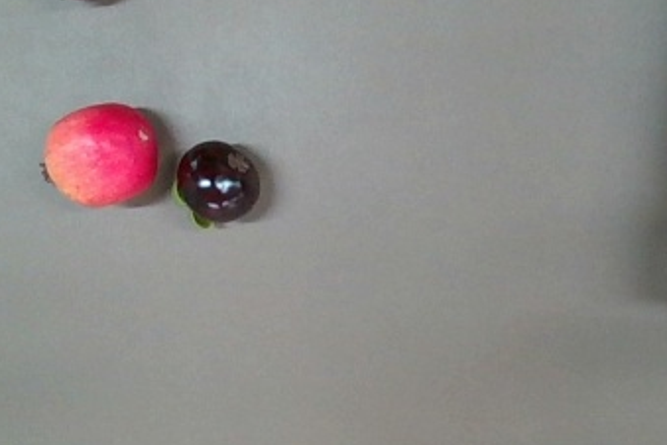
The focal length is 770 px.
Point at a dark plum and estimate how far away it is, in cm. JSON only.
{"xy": [217, 174], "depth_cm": 54.9}
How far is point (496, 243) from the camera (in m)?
0.594
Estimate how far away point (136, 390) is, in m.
0.631
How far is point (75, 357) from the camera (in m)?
0.629
